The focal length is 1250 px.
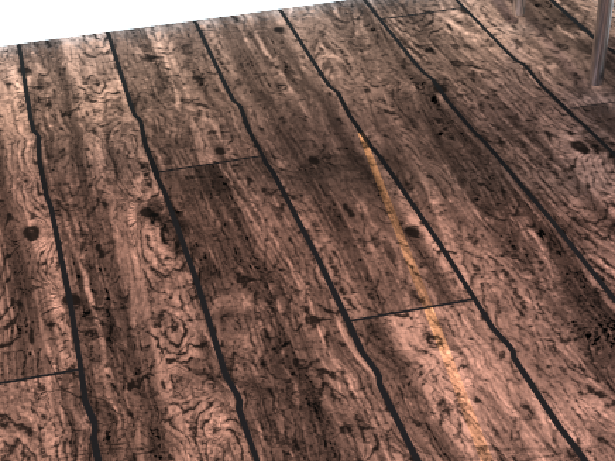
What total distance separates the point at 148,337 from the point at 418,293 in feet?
1.45

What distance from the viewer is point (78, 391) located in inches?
73.0

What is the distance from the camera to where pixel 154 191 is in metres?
2.36

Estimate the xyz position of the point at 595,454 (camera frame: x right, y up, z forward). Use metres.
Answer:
(0.39, -0.31, 1.70)

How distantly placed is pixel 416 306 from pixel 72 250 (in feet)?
2.05

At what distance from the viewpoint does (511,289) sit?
204cm

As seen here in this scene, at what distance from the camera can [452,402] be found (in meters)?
1.80

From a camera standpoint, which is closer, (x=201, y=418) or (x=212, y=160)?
(x=201, y=418)

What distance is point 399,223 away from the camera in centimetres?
223

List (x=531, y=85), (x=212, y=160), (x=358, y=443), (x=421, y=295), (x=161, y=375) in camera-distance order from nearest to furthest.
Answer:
(x=358, y=443) → (x=161, y=375) → (x=421, y=295) → (x=212, y=160) → (x=531, y=85)

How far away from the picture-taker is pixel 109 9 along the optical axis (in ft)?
9.89

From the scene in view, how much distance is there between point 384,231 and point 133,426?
2.09ft

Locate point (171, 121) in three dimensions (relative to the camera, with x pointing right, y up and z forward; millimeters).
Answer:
(-283, 224, 2612)

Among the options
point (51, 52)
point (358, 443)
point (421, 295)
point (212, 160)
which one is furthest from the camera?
point (51, 52)

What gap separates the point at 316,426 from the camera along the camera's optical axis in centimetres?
177

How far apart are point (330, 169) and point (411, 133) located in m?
0.22

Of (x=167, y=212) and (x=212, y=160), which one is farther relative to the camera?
(x=212, y=160)

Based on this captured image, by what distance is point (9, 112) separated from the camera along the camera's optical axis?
8.81 feet

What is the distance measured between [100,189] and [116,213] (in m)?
0.10

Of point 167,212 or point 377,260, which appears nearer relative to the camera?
point 377,260

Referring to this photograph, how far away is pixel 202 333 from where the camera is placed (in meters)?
1.97

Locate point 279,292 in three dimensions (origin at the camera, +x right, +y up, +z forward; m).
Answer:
(-0.05, -0.10, 2.06)

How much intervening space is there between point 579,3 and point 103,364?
5.56 feet
